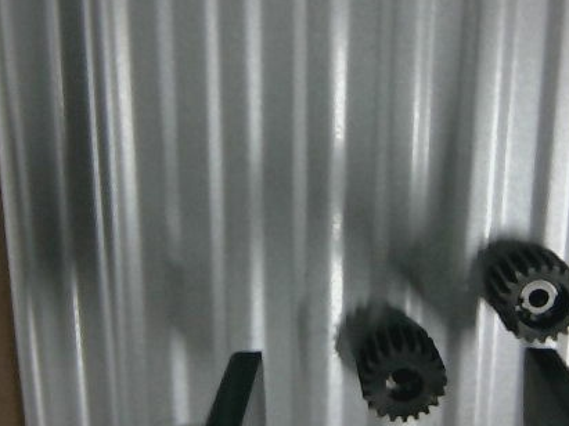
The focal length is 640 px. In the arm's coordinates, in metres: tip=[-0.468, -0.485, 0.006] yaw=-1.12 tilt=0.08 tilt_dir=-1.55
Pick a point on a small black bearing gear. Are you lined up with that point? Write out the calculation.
Small black bearing gear: at (533, 291)
Where the gripper would land: (392, 380)
Offset right in the image ≈ 0.036 m
Offset up in the image ≈ 0.021 m
Image right, in the arm's axes = (cos(yaw), sin(yaw)) = (cos(-1.12), sin(-1.12)) = (0.436, -0.900)
Image up, in the arm's axes = (-sin(yaw), cos(yaw)) = (0.900, 0.436)
Move = offset right × image right + offset up × image up = 0.036 × (0.436, -0.900) + 0.021 × (0.900, 0.436) = (0.035, -0.023) m
Target = tip + move = (-0.468, -0.485) + (0.035, -0.023) = (-0.433, -0.508) m
Distance to move = √(0.035² + (-0.023)²) = 0.042 m
Lined up (within 0.02 m)? 0.042 ≥ 0.02, so no
